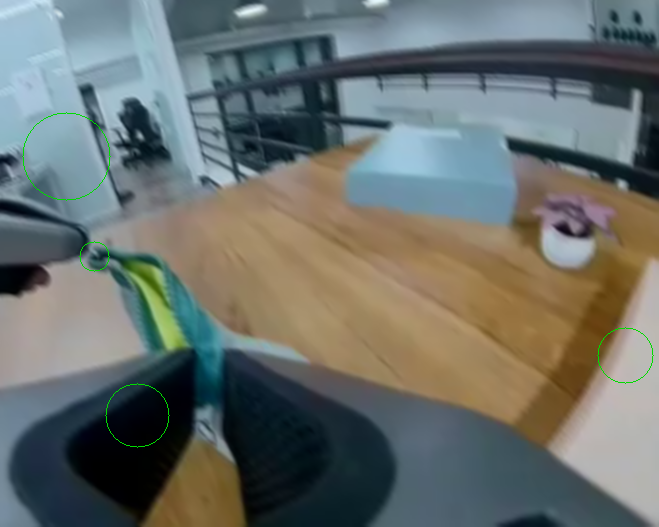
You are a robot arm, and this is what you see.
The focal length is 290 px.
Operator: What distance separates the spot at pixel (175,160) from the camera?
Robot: 3.220 metres
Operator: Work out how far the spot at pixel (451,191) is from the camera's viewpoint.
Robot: 0.412 metres
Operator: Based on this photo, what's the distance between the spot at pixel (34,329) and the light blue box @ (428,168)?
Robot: 0.597 metres
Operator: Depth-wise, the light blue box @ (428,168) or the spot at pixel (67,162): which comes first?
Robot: the light blue box @ (428,168)
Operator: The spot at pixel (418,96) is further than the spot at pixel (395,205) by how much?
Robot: 6.022 metres
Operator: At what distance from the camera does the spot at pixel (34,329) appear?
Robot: 0.258 metres
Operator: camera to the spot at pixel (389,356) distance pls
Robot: 0.263 metres
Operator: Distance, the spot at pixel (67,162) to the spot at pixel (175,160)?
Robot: 1.475 metres
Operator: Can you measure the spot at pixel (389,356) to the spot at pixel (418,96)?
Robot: 7.622 metres
